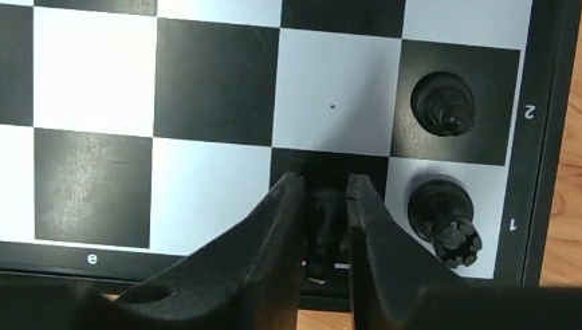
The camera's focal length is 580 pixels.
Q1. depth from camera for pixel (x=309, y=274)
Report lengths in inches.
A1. 5.9 in

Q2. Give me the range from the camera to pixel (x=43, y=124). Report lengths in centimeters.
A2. 15.9 cm

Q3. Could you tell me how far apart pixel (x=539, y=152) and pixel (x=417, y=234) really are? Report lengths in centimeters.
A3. 4.0 cm

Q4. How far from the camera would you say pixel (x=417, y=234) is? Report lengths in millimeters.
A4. 154 mm

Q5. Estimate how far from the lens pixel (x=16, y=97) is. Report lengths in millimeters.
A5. 158 mm

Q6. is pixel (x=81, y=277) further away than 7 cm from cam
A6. yes

